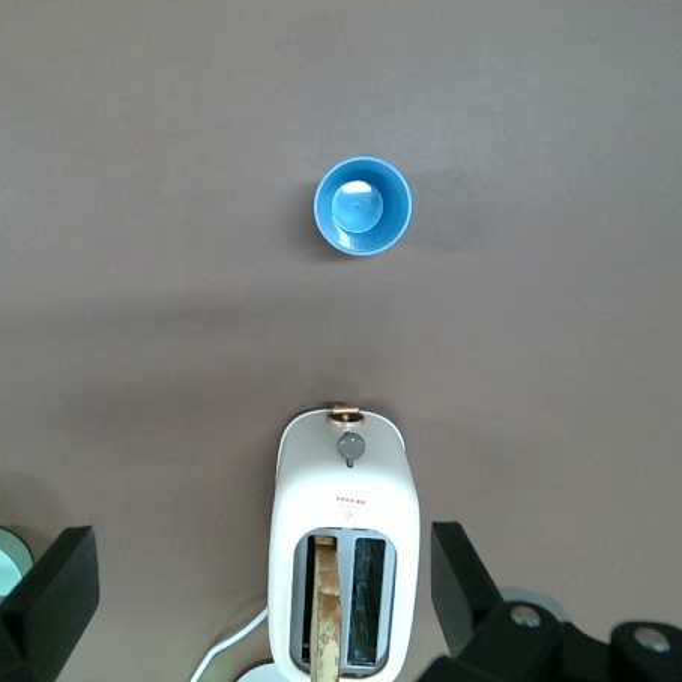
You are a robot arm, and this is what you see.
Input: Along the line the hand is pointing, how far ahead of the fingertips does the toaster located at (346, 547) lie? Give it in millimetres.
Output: That'd be 331 mm.
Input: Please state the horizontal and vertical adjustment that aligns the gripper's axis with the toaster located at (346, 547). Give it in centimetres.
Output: It's 5.2 cm to the right and 17.8 cm down in the gripper's frame.
